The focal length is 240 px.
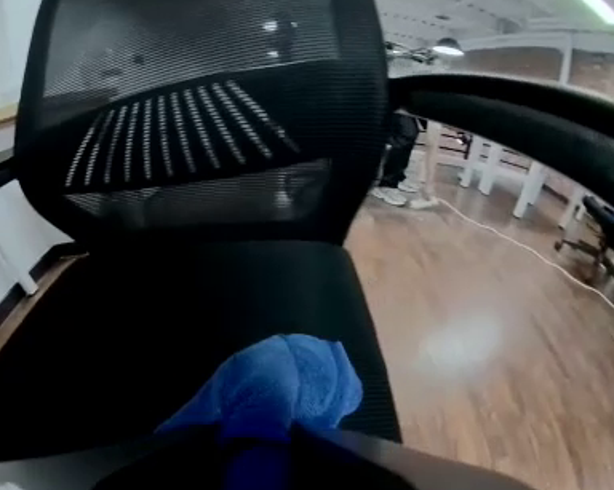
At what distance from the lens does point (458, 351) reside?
74.5cm

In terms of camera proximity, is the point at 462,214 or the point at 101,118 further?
the point at 462,214

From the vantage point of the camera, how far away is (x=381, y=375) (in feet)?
0.616

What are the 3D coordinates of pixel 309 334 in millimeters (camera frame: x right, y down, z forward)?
(4, 84, 220)

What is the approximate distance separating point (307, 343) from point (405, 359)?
73.6 centimetres

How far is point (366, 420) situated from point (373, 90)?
0.285 metres

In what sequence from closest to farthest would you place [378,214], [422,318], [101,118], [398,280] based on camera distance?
1. [101,118]
2. [422,318]
3. [398,280]
4. [378,214]

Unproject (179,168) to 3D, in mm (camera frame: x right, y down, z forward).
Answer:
(-151, -101, 274)

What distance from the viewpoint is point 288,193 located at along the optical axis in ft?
0.972

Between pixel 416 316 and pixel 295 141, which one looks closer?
pixel 295 141

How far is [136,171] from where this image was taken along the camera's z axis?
0.267 meters

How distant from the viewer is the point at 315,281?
285 mm

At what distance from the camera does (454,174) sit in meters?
2.692

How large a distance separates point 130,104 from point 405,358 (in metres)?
0.899

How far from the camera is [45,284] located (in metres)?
0.881

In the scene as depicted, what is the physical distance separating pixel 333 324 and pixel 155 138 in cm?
29.7

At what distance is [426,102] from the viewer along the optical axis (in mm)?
183

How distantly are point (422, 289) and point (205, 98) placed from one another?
1039 mm

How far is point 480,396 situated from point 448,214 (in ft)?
4.620

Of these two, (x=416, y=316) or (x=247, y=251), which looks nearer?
(x=247, y=251)

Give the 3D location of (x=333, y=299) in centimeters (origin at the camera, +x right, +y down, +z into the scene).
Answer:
(3.0, 5.8, 26.2)

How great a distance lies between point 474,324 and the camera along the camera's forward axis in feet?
2.811

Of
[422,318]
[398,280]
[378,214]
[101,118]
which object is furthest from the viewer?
[378,214]
